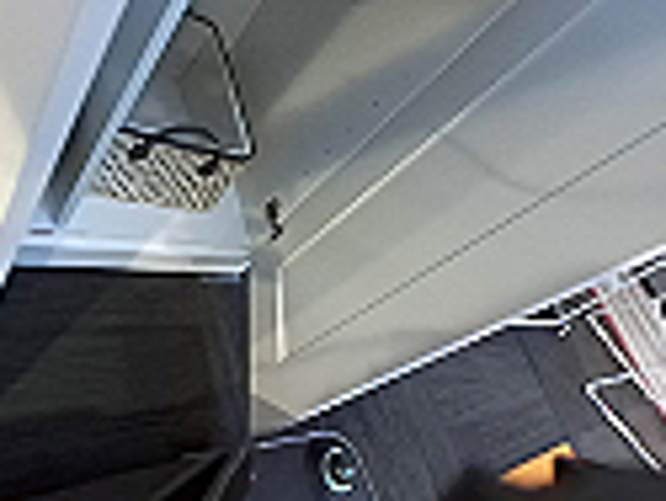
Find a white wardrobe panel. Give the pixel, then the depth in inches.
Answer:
[508, 199], 22.9 inches
